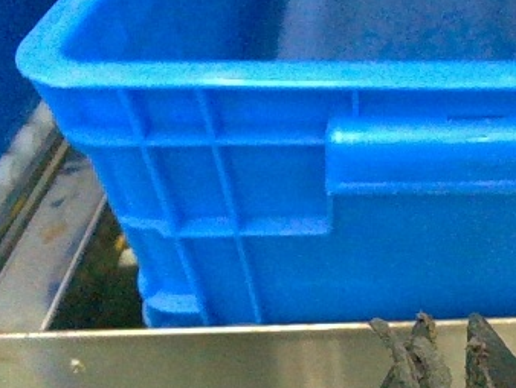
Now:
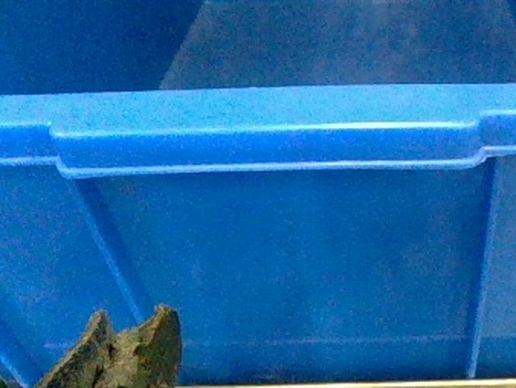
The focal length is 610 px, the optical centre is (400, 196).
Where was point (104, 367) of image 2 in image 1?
on the gripper
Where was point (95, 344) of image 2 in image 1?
on the gripper
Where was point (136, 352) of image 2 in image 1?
on the gripper
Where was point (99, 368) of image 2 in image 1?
on the gripper
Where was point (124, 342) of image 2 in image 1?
on the gripper
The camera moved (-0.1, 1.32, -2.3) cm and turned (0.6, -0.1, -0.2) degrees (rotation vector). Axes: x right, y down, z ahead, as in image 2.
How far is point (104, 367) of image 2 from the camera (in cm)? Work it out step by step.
Match in image 1: it moves with the camera, so can't triangulate
Depth by eye: about 8.1 cm
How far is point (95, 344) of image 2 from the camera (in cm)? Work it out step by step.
Match in image 1: it moves with the camera, so can't triangulate
Depth by eye: about 8.2 cm
